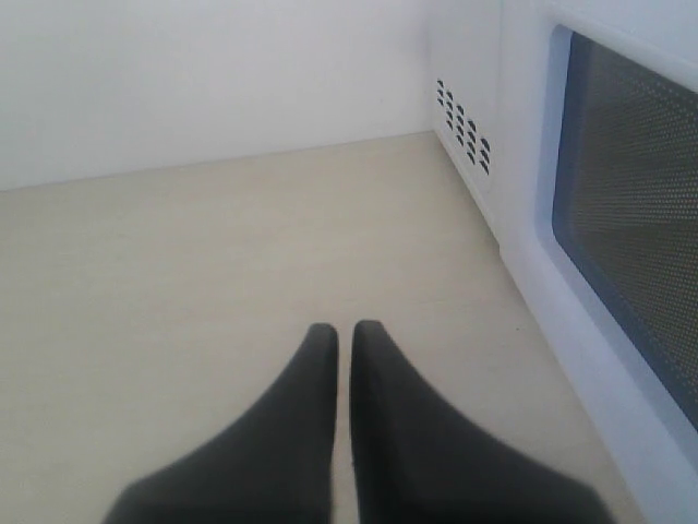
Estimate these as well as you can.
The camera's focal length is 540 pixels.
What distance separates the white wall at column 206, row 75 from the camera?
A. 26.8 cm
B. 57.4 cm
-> B.
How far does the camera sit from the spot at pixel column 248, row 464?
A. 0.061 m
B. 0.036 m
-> A.
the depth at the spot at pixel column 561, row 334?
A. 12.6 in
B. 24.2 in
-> A.
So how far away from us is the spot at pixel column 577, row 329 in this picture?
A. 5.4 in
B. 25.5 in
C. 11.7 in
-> C.
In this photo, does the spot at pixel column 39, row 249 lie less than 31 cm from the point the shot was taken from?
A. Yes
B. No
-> B.
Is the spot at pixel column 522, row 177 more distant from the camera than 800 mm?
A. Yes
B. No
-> B.
